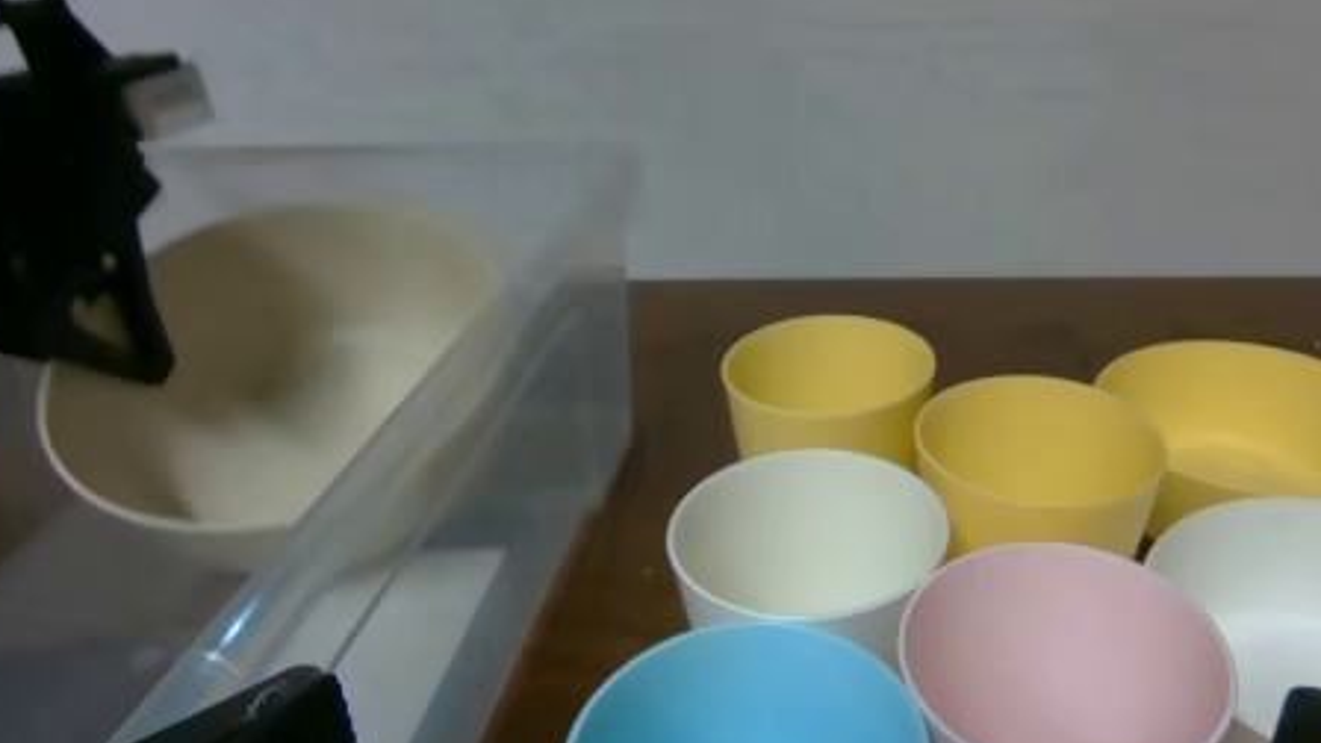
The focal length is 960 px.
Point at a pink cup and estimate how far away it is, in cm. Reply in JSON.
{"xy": [1071, 679], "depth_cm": 26.1}
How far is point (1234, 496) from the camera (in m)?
0.33
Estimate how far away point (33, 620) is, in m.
0.36
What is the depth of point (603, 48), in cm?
55.8
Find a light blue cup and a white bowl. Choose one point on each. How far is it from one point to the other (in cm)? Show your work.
Light blue cup: pixel (750, 738), depth ≈ 24.4 cm
White bowl: pixel (316, 296), depth ≈ 43.1 cm
Difference across the image ≈ 24.5 cm
Depth difference = 43.1 - 24.4 = 18.7 cm
Straight-line distance = sqrt(difference across the image^2 + depth difference^2) = sqrt(24.5^2 + 18.7^2) = 30.8 cm
